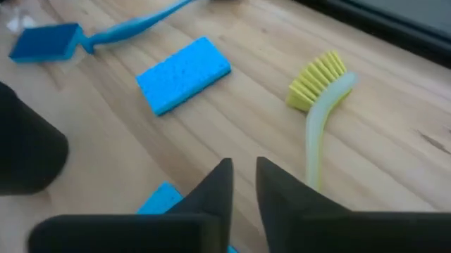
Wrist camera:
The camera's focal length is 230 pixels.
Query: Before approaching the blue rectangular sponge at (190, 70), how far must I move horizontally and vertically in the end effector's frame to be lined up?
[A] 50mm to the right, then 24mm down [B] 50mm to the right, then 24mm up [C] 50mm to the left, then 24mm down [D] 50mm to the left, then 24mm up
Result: D
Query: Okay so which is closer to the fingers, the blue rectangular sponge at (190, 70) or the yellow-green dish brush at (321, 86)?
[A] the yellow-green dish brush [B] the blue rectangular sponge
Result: A
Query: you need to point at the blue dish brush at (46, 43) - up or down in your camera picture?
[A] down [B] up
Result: B
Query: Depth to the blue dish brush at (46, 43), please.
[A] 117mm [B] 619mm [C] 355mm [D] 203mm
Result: C
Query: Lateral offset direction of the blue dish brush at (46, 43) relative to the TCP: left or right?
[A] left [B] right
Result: A
